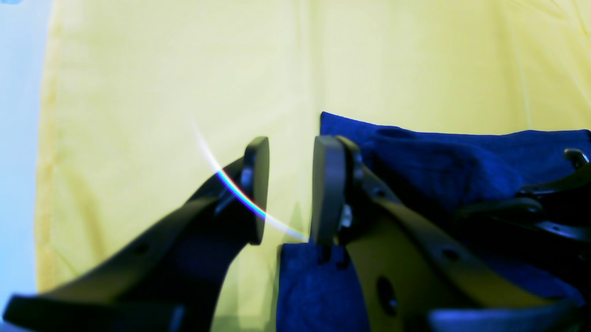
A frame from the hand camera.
(1) what is distance of the surface at x=198, y=124 to the camera
(Unit: mm)
Solution: 214
(2) Do you think the surface at x=227, y=159 or the surface at x=423, y=97 is closer to the camera?
Solution: surface at x=227, y=159
(3) Camera-to-surface at x=377, y=63 range? (Unit: mm)
Solution: 258
(4) Find the distance between the surface at x=391, y=244 and the camera. (Unit: mm)
Solution: 73
(5) Camera distance of the surface at x=23, y=143? (Unit: mm)
Solution: 187
(6) Camera-to-surface at x=530, y=28 range? (Unit: mm)
Solution: 306
(7) Report the point-to-point distance between the surface at x=23, y=143 and the surface at x=377, y=63. (Unit: mm)
Solution: 312
(8) What is the distance between the surface at x=227, y=159 and the surface at x=530, y=28, measured point to point? (Unit: mm)
Solution: 397
